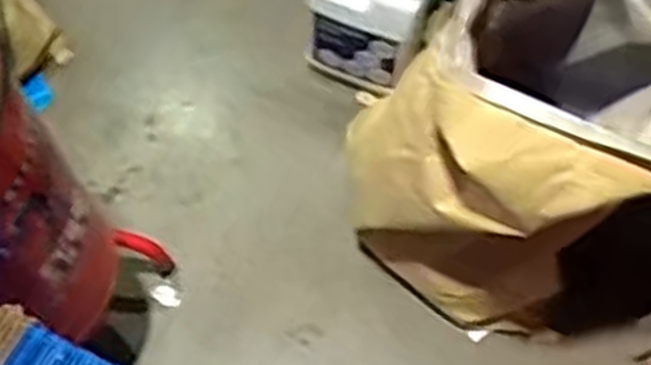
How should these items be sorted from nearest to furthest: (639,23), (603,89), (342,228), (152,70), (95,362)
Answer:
1. (95,362)
2. (639,23)
3. (603,89)
4. (342,228)
5. (152,70)

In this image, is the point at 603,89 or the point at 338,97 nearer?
the point at 603,89

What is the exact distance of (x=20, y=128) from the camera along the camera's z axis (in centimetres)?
93.8

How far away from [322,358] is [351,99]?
47.7cm

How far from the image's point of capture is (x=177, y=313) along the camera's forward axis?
139.7 cm

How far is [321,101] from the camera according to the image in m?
1.643

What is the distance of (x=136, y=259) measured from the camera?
1.400 metres

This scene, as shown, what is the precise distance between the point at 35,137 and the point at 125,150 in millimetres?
541

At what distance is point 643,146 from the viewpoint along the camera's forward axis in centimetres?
96.1

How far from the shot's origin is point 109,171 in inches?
57.95

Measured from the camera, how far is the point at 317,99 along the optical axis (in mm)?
1641

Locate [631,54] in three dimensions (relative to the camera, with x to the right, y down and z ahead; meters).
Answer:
(0.372, -0.156, 1.152)

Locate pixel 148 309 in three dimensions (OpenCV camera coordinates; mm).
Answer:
(-253, 180, 1394)

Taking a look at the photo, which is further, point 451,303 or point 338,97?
point 338,97

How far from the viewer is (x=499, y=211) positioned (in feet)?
3.521

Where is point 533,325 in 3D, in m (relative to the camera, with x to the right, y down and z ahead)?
(0.294, 0.201, 1.365)

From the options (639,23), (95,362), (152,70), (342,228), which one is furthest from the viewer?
(152,70)

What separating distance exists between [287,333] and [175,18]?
0.559 m

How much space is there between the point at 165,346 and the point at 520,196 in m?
0.596

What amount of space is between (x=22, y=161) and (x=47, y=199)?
0.190 feet

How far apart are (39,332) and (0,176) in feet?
0.582

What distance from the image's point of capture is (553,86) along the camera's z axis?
1306 mm

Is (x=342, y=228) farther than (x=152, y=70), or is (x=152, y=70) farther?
(x=152, y=70)
